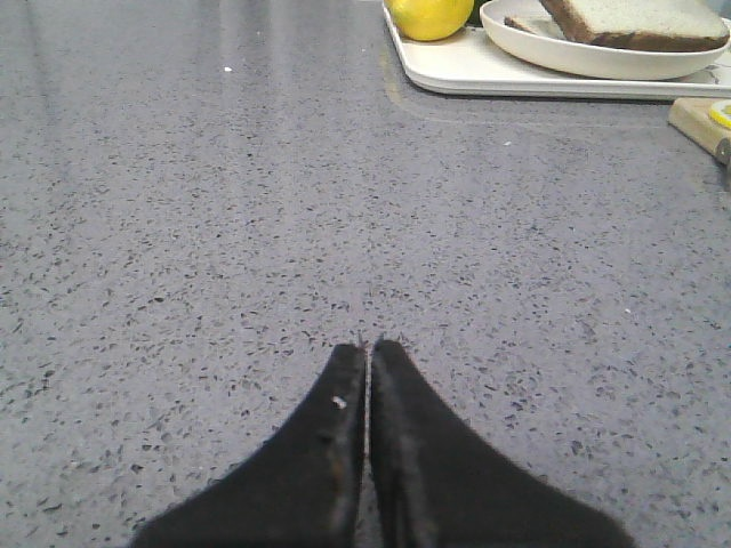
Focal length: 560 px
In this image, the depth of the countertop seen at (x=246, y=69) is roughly 0.42 meters.
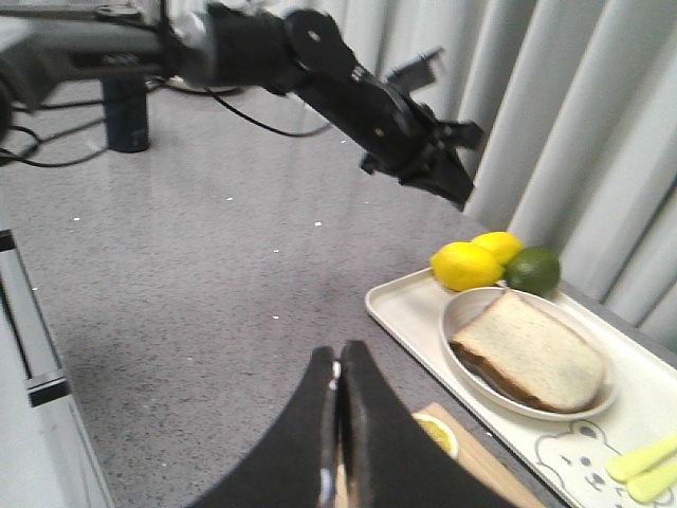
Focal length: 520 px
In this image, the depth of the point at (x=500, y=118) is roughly 0.81 meters.
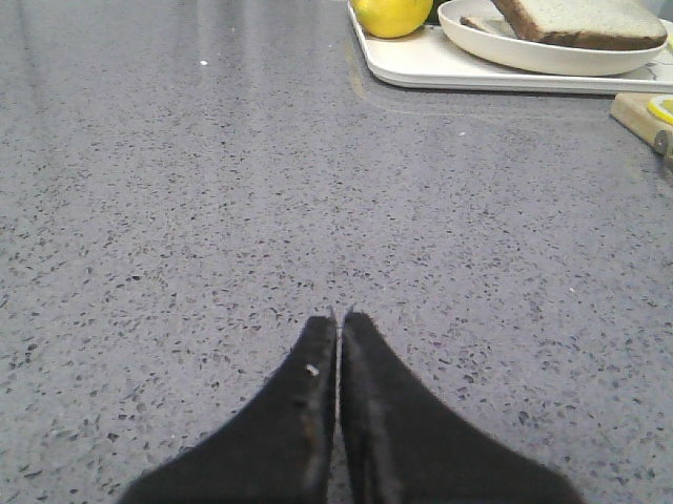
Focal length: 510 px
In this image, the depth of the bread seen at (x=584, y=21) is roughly 0.42 meters.
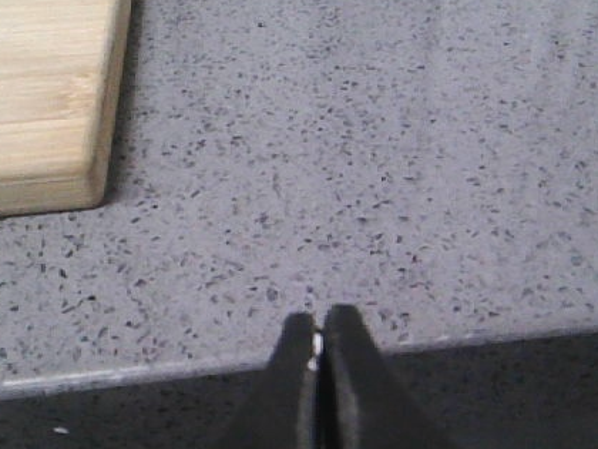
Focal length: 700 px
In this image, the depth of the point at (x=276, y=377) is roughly 0.09 meters.
